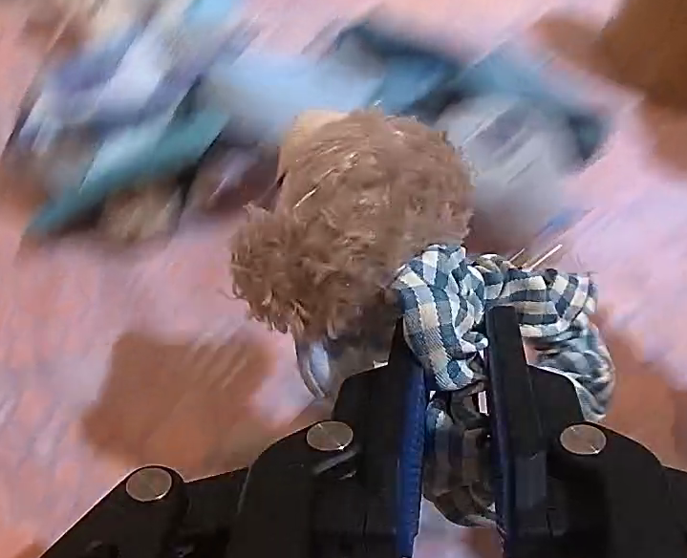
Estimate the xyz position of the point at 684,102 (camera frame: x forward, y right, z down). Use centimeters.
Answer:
(33.9, 23.2, -11.6)

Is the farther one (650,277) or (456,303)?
(650,277)

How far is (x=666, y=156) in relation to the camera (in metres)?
0.31

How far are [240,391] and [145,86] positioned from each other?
0.13 m

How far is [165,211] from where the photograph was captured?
0.726ft

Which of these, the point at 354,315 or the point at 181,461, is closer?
the point at 354,315

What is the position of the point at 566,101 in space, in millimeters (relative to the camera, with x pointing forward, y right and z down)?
(234, 96, -76)

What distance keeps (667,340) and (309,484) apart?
222 mm

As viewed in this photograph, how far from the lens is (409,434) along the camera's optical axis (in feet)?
0.28

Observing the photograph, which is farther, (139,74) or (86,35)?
(86,35)

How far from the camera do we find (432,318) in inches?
4.16

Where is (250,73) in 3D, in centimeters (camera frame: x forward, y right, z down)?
(21.7, -3.8, -7.8)

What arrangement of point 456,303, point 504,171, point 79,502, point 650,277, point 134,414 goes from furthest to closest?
point 650,277 > point 504,171 > point 134,414 > point 79,502 > point 456,303

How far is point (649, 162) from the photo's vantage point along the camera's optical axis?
0.30 m

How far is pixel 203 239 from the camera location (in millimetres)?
244

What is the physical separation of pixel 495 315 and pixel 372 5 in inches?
12.42

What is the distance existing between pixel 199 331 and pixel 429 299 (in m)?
0.13

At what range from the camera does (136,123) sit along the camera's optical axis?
0.22 m

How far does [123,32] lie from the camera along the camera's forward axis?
0.908 ft

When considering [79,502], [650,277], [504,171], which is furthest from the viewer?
[650,277]

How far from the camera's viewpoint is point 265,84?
21.1cm

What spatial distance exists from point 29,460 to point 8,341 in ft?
0.16
